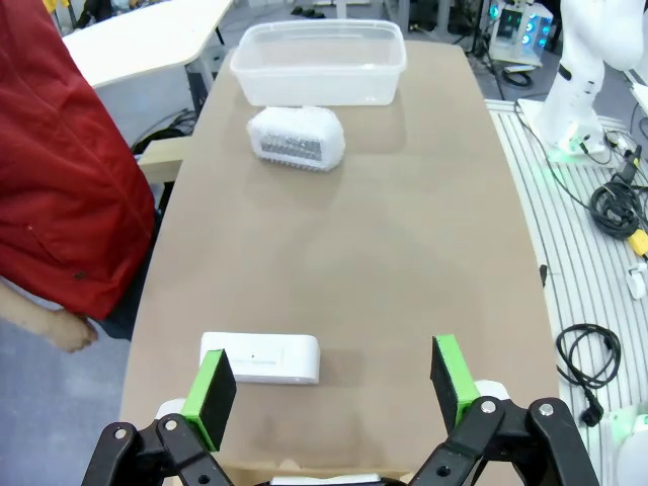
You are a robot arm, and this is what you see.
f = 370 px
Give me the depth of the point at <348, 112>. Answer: about 67.9 centimeters
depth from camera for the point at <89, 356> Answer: about 142.0 centimeters
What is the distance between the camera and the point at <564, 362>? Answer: about 53.8 centimeters
